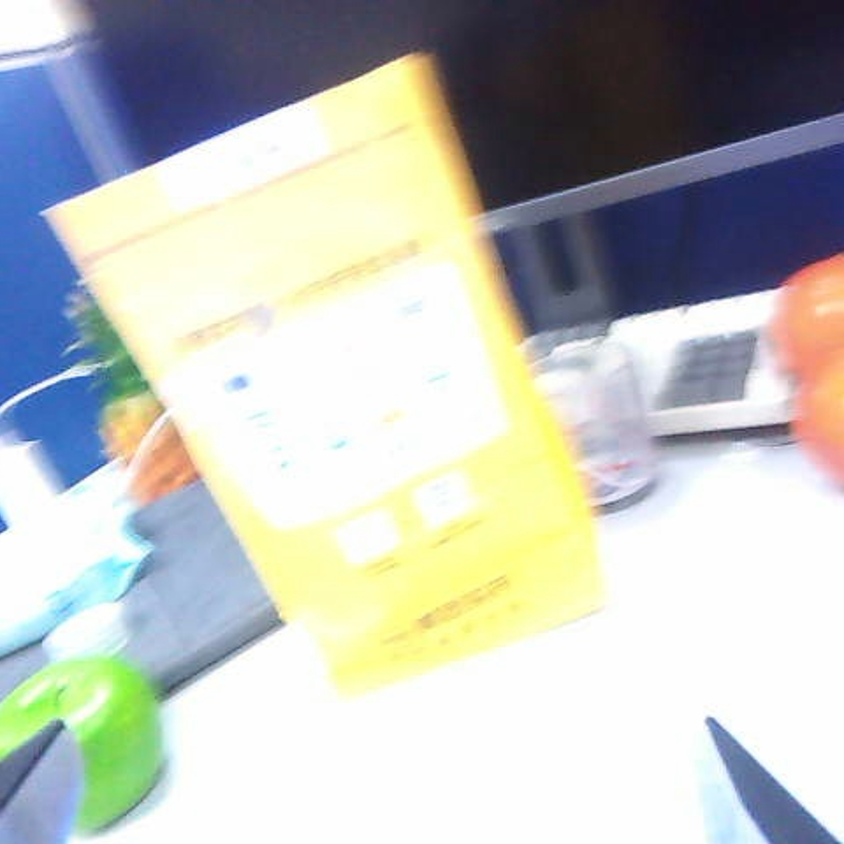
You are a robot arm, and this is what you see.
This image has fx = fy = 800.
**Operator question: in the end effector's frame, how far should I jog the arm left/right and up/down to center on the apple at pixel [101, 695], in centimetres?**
left 16.6, then down 23.1

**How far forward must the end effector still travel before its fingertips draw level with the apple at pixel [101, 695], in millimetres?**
192

